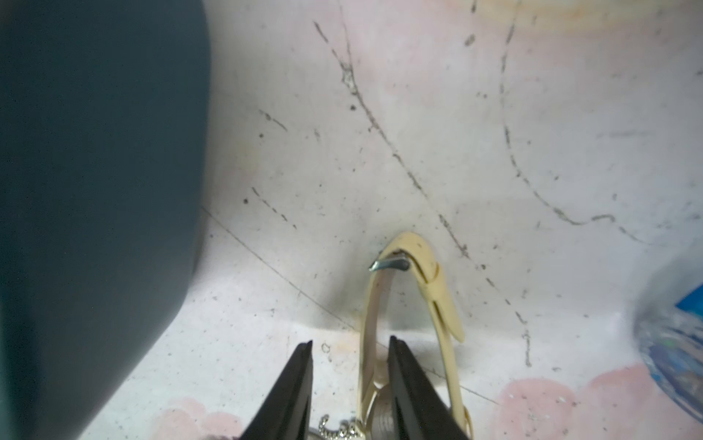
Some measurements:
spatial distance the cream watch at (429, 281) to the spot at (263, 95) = 86 mm
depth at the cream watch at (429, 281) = 96 mm
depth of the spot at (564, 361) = 108 mm
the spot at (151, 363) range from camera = 118 mm
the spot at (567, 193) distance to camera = 87 mm
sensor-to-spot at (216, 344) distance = 113 mm
